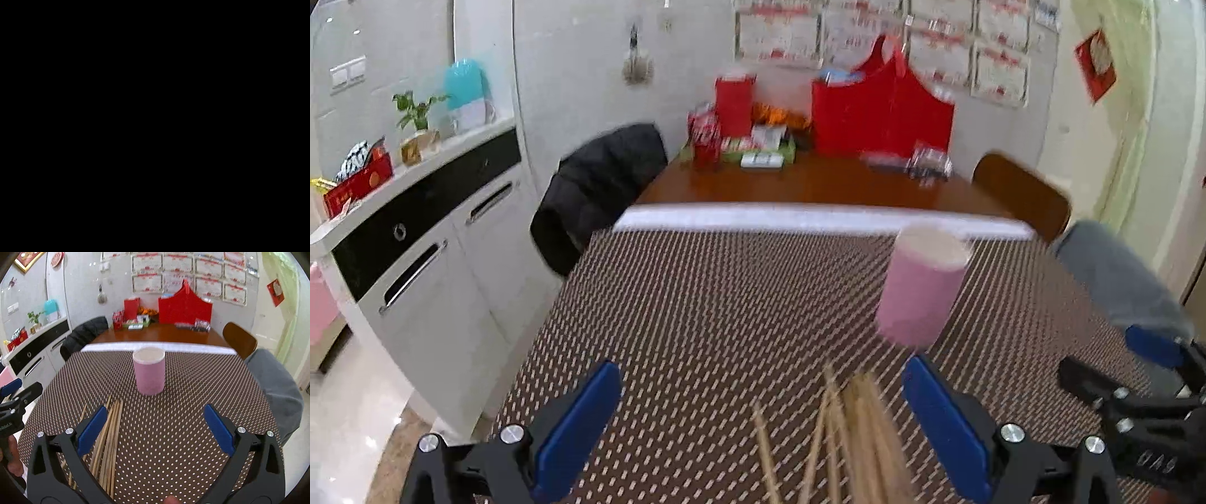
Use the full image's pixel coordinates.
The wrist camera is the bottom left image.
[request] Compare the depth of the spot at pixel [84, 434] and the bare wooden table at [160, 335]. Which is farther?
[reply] Probably the bare wooden table at [160, 335].
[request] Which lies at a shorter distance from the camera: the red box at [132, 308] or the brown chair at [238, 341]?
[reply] The brown chair is closer to the camera.
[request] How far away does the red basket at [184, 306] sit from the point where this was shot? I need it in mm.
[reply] The red basket at [184, 306] sits about 762 millimeters away.
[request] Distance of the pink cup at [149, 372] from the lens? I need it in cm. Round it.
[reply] That's 28 centimeters.
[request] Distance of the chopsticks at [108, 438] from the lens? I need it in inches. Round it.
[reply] I'd estimate 9 inches.
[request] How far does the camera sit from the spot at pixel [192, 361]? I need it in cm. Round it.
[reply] It's about 46 centimeters away.
